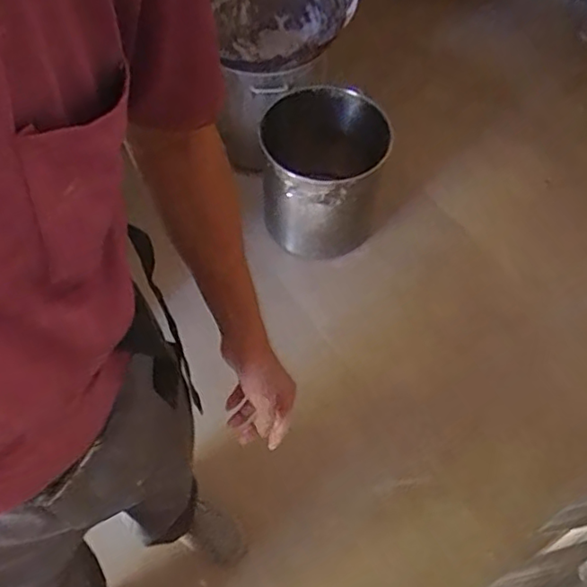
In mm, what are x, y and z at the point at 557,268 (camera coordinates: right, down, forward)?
(830, -77, 1847)

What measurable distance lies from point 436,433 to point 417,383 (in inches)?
5.40

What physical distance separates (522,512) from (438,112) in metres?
1.334

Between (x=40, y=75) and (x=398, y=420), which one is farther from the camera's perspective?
(x=398, y=420)

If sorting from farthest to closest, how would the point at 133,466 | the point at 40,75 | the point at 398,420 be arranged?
the point at 398,420, the point at 133,466, the point at 40,75

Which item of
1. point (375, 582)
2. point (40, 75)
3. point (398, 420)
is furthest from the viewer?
point (398, 420)

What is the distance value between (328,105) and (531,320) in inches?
33.73

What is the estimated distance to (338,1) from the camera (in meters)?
1.595

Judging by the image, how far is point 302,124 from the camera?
161.9 centimetres

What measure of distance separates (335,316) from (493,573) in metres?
0.737

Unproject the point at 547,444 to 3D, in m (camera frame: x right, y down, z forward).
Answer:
(0.653, 0.389, 1.515)

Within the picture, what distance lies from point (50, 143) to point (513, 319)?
1.643 meters

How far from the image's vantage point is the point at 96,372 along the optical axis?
16.64 inches

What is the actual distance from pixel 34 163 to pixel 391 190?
165.2cm

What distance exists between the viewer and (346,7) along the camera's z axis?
5.194 ft

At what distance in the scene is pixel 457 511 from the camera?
4.565 ft

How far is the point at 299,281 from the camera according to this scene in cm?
170.0

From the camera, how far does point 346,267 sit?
1.717 m

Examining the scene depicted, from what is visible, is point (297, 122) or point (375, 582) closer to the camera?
point (375, 582)

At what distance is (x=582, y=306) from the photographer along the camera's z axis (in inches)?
69.83

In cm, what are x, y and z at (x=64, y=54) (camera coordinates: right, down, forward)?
(-10.6, -11.1, 27.3)

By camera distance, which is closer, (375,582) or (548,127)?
(375,582)

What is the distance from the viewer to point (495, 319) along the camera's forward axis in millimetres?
1710
